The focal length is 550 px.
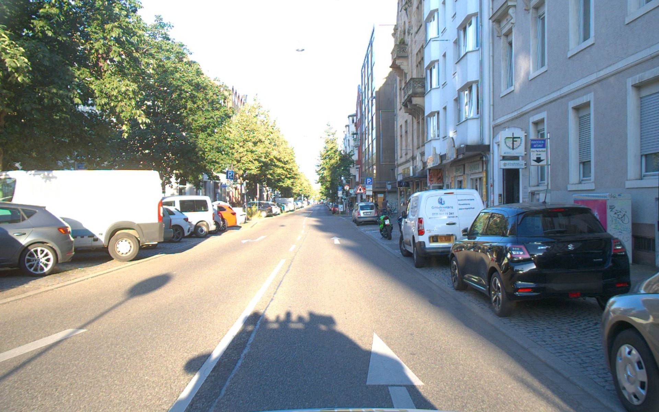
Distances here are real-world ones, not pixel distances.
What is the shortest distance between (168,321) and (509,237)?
15.4 feet

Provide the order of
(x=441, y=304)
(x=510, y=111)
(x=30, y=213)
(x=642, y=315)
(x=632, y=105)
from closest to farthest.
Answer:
(x=642, y=315)
(x=441, y=304)
(x=30, y=213)
(x=632, y=105)
(x=510, y=111)

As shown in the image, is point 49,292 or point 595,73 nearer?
point 49,292

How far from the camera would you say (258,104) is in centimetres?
6814

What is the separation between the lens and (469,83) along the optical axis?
79.2 feet

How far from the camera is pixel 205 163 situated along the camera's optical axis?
31789 millimetres

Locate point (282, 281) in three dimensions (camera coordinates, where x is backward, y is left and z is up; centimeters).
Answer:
(-1128, 106, -154)

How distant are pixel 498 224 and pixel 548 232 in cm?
90

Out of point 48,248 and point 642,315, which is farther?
point 48,248

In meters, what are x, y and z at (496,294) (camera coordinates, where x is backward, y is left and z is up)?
(-7.88, -2.29, -1.24)

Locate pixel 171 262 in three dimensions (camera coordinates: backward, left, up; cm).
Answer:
(-1480, 437, -152)

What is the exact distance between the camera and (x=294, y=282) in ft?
37.2

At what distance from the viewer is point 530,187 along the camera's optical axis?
18189 mm

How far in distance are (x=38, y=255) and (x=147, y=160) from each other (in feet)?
63.0

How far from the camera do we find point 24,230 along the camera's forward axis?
1096cm

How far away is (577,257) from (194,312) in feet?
17.3

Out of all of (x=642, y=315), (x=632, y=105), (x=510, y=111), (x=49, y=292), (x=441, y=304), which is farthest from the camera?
(x=510, y=111)

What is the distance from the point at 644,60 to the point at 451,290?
6.44 metres

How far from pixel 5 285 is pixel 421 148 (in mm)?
31006

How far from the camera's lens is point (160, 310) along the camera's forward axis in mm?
8020

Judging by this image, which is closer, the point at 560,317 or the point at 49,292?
the point at 560,317

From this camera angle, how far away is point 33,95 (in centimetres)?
1424

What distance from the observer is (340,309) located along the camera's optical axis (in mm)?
8203
